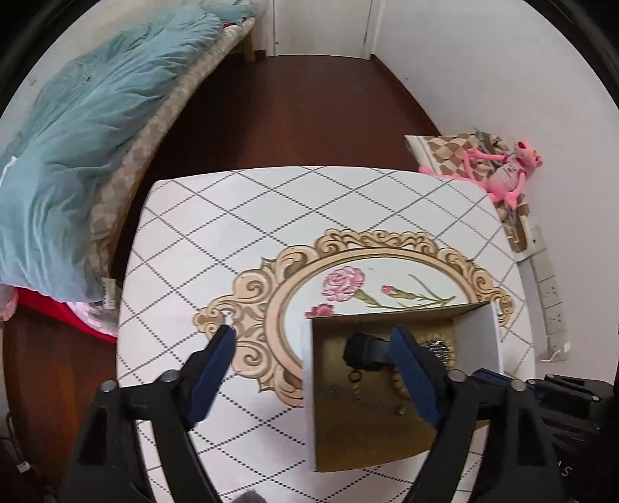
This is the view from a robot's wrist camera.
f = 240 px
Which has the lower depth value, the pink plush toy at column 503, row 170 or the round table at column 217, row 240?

The round table

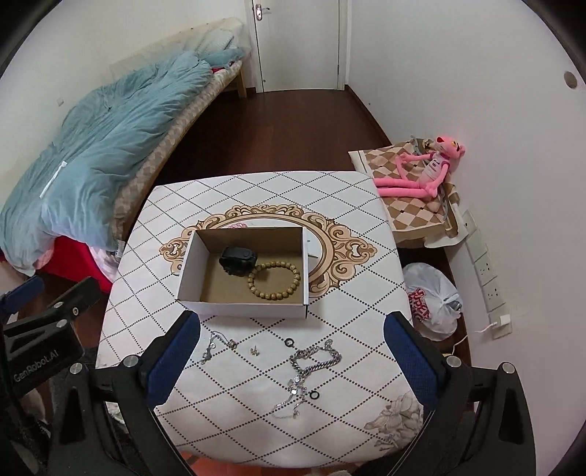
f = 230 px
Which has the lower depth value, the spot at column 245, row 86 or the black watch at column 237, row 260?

The black watch at column 237, row 260

